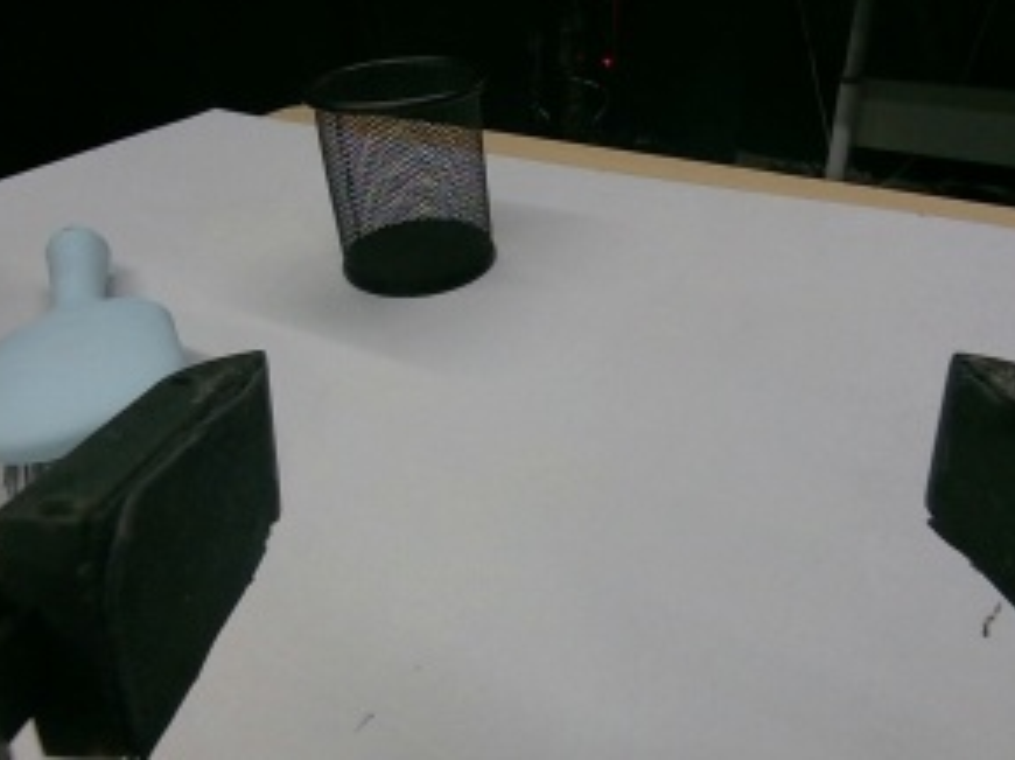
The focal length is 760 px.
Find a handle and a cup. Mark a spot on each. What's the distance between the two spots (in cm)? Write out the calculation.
Handle: at (78, 257), depth ≈ 38.1 cm
Cup: at (397, 120), depth ≈ 33.6 cm
Difference in the image plane ≈ 17.8 cm
Depth difference = 38.1 - 33.6 = 4.5 cm
Total distance = sqrt(difference in the image plane^2 + depth difference^2) = sqrt(17.8^2 + 4.5^2) = 18.4 cm
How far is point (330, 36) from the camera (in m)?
1.540
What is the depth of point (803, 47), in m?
1.778
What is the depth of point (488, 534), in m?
0.250
